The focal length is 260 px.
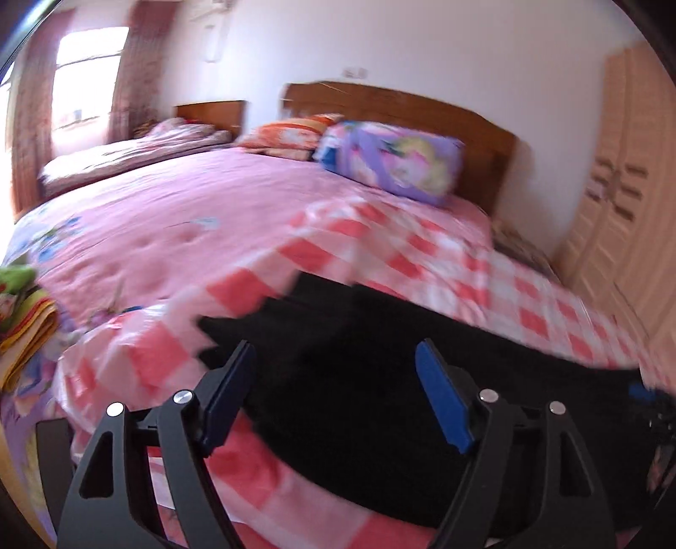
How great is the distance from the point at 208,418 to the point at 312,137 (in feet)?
4.940

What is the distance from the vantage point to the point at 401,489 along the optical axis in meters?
0.122

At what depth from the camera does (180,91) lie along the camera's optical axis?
94.60 inches

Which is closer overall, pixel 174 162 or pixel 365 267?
pixel 365 267

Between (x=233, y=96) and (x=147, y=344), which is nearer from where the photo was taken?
(x=147, y=344)

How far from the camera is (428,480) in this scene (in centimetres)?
12.8

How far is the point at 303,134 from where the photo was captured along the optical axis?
52.38 inches

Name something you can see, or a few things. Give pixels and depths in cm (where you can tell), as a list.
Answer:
- wardrobe [625, 219]
- pink quilt [169, 219]: 57.0 cm
- pink-and-white checked cloth [422, 253]: 45.2 cm
- purple rolled quilt [393, 156]: 108.1 cm
- orange pillow [291, 135]: 134.8 cm
- wooden headboard [401, 105]: 145.5 cm

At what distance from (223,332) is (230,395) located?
5.21 inches

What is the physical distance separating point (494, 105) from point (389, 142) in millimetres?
957

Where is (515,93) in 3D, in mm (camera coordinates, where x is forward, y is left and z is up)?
(1082, -1181, 1229)

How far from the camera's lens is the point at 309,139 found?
4.322ft

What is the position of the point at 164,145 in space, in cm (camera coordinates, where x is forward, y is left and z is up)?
(177.0, 157.6, 121.3)

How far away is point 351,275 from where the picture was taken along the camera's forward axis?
334mm

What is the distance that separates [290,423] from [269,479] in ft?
0.149

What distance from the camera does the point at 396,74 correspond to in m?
1.426

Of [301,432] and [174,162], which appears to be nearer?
[301,432]

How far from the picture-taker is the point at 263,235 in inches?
22.84
